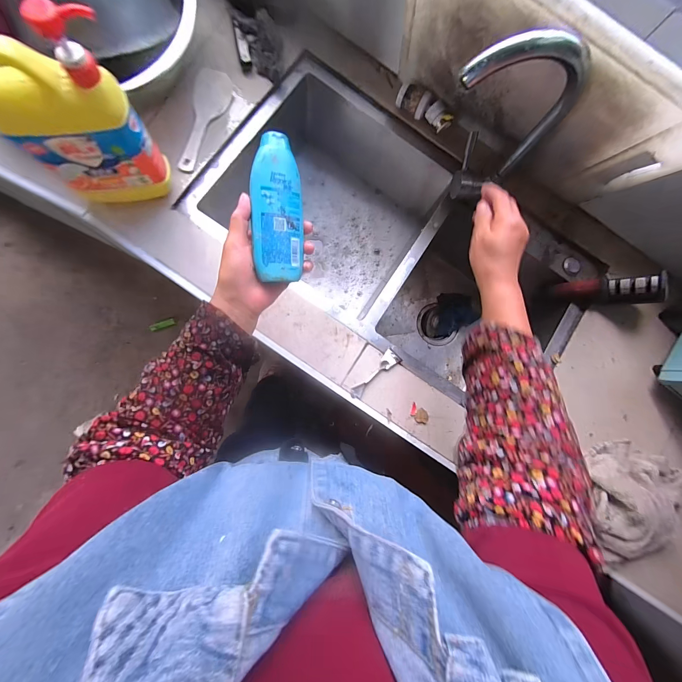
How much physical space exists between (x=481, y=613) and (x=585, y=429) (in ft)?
1.682

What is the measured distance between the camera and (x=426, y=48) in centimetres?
46.1

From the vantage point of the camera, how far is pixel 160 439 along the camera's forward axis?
30.3 centimetres

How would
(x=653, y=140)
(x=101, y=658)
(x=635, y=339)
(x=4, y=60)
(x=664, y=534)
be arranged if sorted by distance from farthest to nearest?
(x=635, y=339) → (x=664, y=534) → (x=653, y=140) → (x=4, y=60) → (x=101, y=658)

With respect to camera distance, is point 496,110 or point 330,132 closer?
point 496,110

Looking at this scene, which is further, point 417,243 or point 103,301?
point 103,301

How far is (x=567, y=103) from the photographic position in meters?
0.372

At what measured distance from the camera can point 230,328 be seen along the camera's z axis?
345mm

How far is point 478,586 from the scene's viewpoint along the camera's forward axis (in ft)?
0.662

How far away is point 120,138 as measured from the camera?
387 mm

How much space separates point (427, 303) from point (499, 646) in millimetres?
661

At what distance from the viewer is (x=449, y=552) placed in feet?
0.768

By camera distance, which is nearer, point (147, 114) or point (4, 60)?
point (4, 60)

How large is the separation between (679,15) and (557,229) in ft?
0.999

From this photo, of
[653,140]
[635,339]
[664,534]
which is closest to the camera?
[653,140]

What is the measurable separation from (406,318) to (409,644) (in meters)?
0.657

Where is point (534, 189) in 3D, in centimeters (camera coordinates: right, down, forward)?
(36.9, -28.9, 56.9)

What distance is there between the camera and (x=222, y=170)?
1.768 ft

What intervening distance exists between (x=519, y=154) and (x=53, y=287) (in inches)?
65.99

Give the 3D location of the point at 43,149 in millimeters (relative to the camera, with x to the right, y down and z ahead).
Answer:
(-373, -239, 372)

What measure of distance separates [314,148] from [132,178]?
1.348 ft

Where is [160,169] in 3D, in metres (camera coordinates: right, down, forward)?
(-0.274, -0.261, 0.453)

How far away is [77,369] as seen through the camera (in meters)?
1.288
